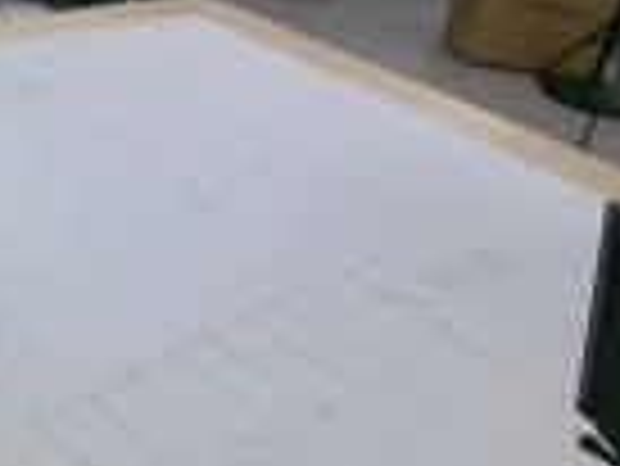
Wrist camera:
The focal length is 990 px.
1. Camera-to-surface at (x=264, y=124) range?
52.0 centimeters
2. Find the depth of the surface at (x=201, y=291).
36.5 centimeters
3. Figure out whether the surface at (x=563, y=260) or the surface at (x=20, y=260) is nearer the camera.
the surface at (x=20, y=260)
4. For this image, determine the depth of the surface at (x=205, y=70).
57.4 centimeters
5. From where the camera stands, is the surface at (x=531, y=337) or the surface at (x=138, y=382) closer?
the surface at (x=138, y=382)
6. How distant is the surface at (x=531, y=337) from the surface at (x=20, y=260)?
19.6 centimeters
